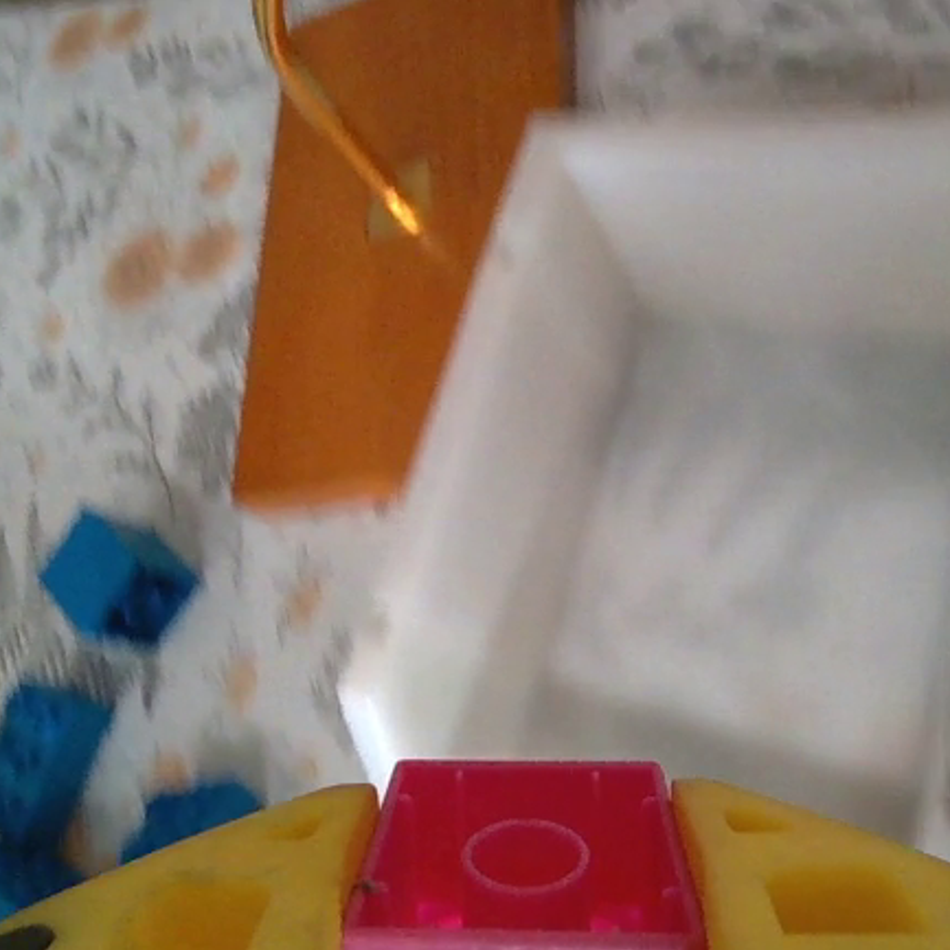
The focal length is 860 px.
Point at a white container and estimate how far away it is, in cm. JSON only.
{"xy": [733, 501], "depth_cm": 23.6}
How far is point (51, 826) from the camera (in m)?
0.295
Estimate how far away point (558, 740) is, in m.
0.238
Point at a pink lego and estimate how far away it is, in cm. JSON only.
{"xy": [525, 896], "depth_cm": 7.3}
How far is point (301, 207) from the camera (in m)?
0.319
